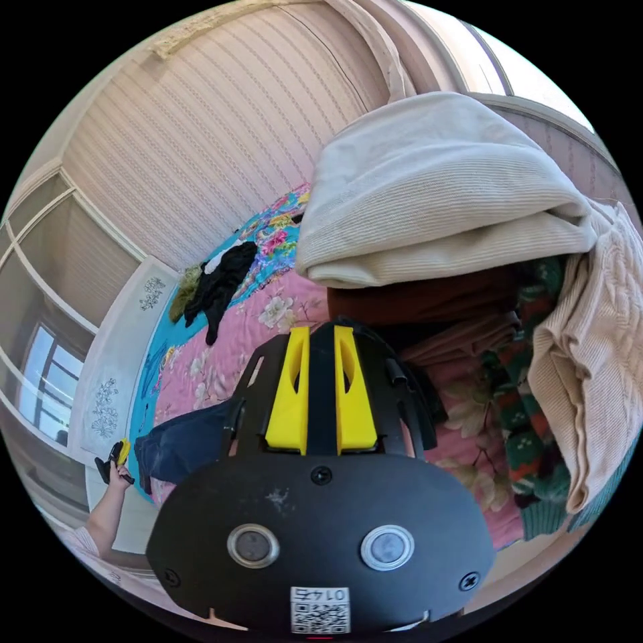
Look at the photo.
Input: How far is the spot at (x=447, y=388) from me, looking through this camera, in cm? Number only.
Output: 23.8
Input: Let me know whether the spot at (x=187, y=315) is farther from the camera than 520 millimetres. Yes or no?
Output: yes
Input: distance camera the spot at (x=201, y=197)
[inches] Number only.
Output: 42.6
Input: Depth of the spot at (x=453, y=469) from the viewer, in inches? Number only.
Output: 7.0
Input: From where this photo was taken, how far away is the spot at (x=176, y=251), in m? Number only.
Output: 1.353
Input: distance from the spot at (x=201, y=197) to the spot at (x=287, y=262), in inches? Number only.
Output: 48.1
